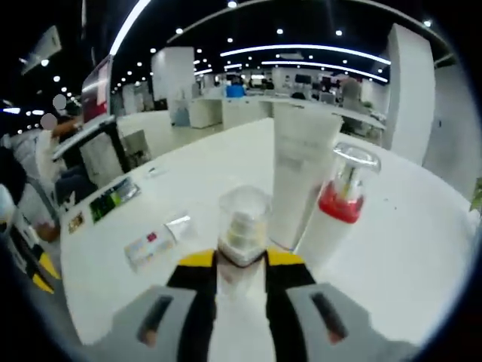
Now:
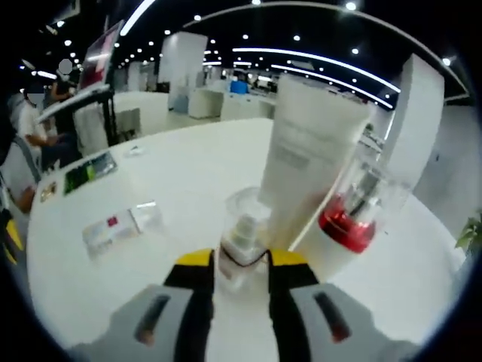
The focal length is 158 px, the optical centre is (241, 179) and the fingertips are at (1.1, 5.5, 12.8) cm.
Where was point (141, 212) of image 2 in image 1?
[177, 225]
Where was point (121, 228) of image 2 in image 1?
[160, 242]
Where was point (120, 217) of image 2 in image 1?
[158, 232]
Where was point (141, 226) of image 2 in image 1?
[178, 237]
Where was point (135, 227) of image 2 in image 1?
[172, 238]
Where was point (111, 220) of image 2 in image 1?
[150, 236]
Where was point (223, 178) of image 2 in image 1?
[239, 183]
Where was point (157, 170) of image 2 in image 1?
[179, 187]
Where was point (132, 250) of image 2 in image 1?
[170, 259]
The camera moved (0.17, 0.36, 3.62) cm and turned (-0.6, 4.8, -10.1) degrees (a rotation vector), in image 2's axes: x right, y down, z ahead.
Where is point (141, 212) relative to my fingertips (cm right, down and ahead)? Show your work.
Same point in image 1: (177, 225)
Lens distortion: too large to triangulate
Depth ≈ 17.2 cm
Right of the camera ≈ -13.0 cm
Down from the camera ≈ 4.2 cm
From the fingertips = (right, down, depth) - fingertips = (-13.0, 4.2, 17.2) - (1.1, 5.5, 12.8) = (-14.1, -1.3, 4.4) cm
Is that point where the fingertips would close? no
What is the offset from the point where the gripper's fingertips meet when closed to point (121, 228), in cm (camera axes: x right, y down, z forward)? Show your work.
Same point in image 1: (160, 242)
Lens distortion: too large to triangulate
Depth ≈ 14.5 cm
Right of the camera ≈ -14.7 cm
Down from the camera ≈ 6.0 cm
From the fingertips = (right, down, depth) - fingertips = (-14.7, 6.0, 14.5) - (1.1, 5.5, 12.8) = (-15.8, 0.5, 1.7) cm
Is that point where the fingertips would close? no
